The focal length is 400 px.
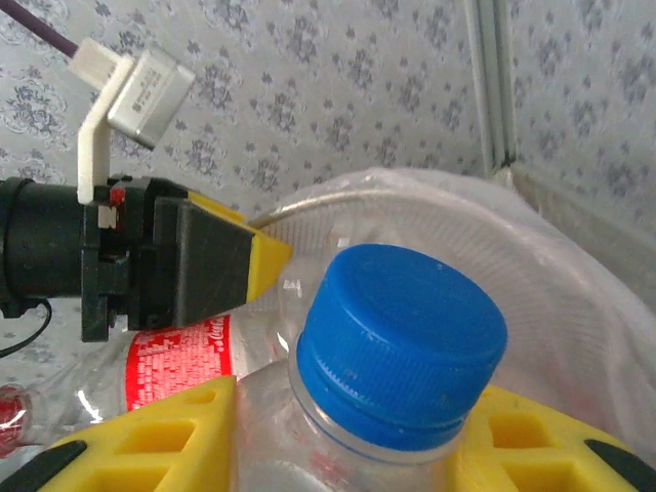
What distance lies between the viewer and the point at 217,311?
194mm

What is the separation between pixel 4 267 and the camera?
0.17 m

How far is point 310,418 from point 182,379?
0.14 meters

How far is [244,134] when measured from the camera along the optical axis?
50.2cm

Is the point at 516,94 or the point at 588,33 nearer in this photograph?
the point at 588,33

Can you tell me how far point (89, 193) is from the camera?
17.5cm

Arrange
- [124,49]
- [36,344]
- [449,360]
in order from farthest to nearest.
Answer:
[36,344], [124,49], [449,360]

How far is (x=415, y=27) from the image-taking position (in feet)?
1.66

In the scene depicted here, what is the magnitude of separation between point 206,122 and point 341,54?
0.18 metres

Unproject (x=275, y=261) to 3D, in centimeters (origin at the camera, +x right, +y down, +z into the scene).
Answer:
(-2.9, 0.8, 21.2)

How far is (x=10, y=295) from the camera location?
0.580 ft

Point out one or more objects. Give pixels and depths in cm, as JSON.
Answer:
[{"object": "blue cap", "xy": [402, 333], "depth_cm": 5.6}]

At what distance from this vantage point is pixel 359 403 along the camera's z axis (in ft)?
0.19

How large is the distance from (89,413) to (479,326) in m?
0.20

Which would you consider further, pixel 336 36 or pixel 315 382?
pixel 336 36

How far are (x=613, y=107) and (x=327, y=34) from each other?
1.099 feet

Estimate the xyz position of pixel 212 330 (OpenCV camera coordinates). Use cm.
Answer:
(-5.8, 4.2, 20.0)

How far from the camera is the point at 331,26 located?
0.47 metres
